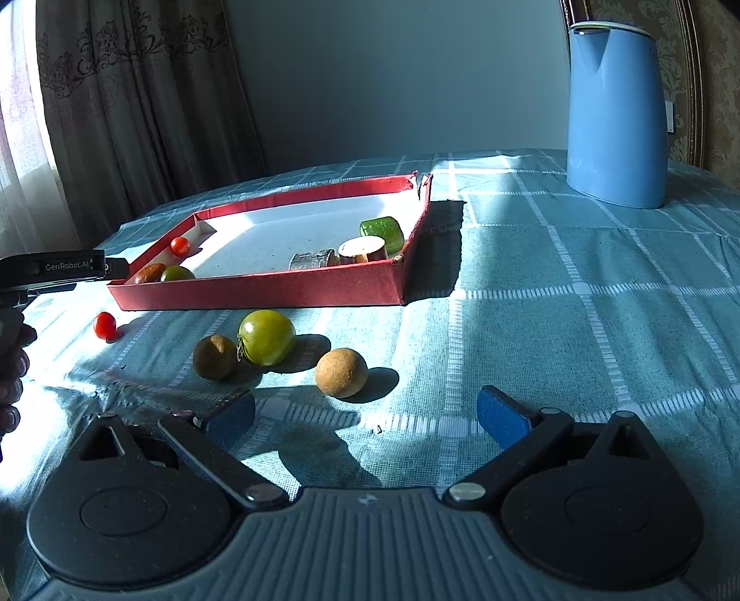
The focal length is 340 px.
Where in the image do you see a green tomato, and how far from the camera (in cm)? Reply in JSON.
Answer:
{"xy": [267, 336], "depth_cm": 19.8}

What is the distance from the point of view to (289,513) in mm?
51

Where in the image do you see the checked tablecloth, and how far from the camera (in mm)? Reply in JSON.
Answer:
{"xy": [578, 301], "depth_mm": 201}

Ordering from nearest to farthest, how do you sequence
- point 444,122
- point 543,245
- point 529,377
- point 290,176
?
point 529,377
point 543,245
point 290,176
point 444,122

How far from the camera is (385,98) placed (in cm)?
103.1

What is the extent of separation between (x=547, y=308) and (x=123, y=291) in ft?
1.241

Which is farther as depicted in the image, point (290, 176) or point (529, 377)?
point (290, 176)

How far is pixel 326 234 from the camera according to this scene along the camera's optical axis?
0.356 m

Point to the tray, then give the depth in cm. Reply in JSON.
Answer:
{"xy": [259, 291], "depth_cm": 25.2}

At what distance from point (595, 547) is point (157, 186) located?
4.139ft

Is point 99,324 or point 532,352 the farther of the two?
point 99,324

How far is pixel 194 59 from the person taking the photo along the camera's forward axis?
3.174 ft

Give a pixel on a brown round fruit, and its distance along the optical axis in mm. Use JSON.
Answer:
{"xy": [341, 372], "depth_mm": 167}

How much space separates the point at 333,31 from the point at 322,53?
101mm

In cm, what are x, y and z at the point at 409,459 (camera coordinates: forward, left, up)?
(13.9, -1.9, -6.6)

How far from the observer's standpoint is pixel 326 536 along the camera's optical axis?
0.151 ft

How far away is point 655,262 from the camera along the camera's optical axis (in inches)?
8.57

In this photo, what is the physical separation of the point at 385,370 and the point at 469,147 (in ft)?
3.452

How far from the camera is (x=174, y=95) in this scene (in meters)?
0.912

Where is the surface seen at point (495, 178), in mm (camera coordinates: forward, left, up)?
(430, -178, 178)

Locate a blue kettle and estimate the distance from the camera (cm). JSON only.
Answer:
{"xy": [615, 111], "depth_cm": 27.1}

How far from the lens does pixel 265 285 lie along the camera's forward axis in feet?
0.807
